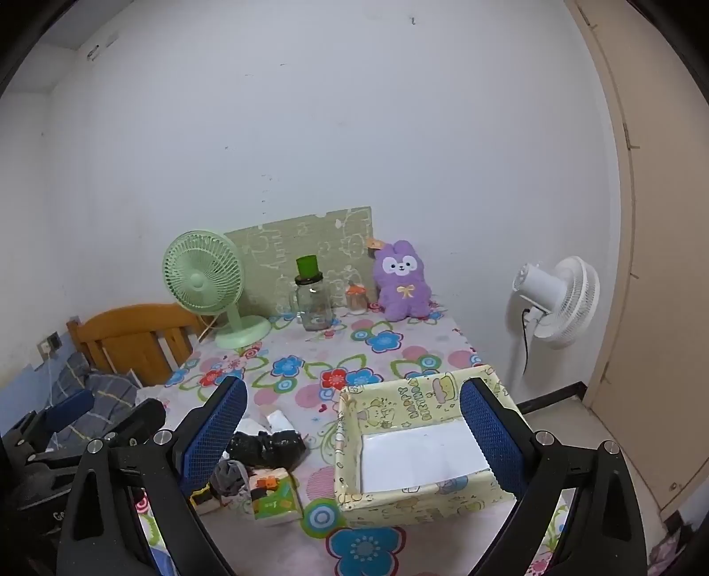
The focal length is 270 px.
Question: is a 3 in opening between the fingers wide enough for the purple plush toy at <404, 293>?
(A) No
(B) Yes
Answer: A

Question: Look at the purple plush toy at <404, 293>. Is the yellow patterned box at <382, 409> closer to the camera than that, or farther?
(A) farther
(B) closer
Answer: B

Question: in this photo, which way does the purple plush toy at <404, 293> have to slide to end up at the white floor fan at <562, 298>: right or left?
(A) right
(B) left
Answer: A

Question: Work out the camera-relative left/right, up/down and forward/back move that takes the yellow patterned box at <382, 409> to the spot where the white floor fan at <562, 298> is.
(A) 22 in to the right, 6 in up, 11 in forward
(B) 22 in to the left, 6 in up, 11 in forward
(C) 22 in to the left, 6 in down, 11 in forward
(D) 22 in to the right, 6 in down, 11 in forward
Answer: A

